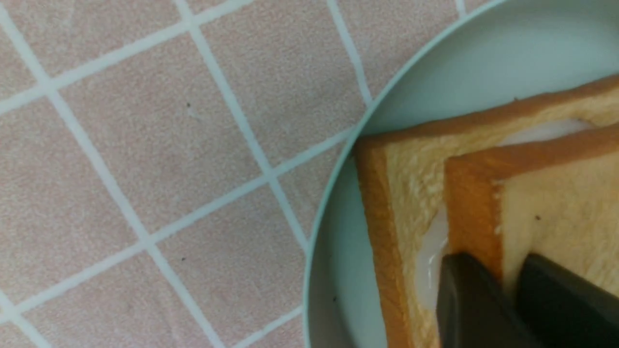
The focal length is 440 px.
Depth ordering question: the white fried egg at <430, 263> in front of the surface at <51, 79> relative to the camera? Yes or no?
No.

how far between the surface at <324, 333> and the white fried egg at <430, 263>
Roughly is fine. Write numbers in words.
Forty-four millimetres.

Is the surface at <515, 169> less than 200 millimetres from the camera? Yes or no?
Yes.

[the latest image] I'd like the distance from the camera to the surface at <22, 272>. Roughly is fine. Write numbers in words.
One hundred nineteen millimetres.

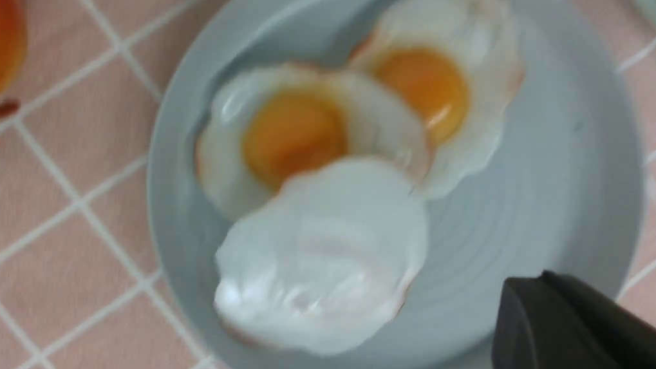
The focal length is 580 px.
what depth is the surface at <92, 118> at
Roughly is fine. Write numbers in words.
Two hundred twenty-seven millimetres.

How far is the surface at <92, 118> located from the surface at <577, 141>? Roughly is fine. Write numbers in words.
Two hundred one millimetres.

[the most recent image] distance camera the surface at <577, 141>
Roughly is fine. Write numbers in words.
Two hundred fifty-three millimetres.

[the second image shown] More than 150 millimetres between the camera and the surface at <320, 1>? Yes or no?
Yes.

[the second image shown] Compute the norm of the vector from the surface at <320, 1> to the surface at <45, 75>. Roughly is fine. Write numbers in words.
One hundred eleven millimetres.

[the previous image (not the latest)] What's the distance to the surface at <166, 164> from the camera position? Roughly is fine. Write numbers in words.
One hundred twenty-six millimetres.

